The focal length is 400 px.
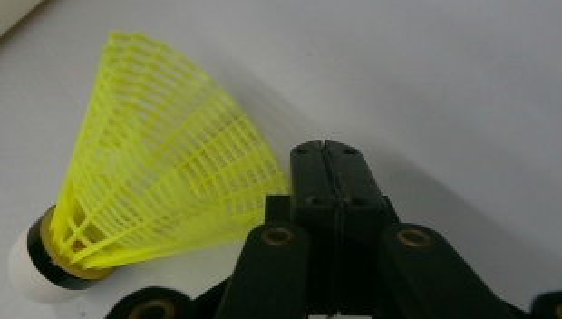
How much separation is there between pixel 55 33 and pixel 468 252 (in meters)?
0.187

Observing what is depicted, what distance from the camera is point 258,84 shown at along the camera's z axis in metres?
0.144

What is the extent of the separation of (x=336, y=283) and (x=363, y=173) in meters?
0.024

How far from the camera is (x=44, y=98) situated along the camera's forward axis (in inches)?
6.48

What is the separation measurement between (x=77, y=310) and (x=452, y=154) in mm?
131

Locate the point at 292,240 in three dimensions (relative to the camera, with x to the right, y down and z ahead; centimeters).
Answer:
(0.2, 1.4, 7.0)

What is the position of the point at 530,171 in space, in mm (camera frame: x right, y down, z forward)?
(73, 3, 114)

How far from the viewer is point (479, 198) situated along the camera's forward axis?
115 mm

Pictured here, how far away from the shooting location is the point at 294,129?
0.135 metres

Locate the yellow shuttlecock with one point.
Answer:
[160, 189]

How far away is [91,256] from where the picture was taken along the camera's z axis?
11.8 centimetres

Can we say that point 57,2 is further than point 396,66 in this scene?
Yes

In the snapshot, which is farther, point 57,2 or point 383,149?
point 57,2

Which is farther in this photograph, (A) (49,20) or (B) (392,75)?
(A) (49,20)

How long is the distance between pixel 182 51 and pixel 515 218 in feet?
0.426

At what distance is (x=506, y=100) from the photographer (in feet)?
0.401

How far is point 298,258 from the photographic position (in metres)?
0.065

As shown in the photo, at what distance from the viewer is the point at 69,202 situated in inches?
3.96
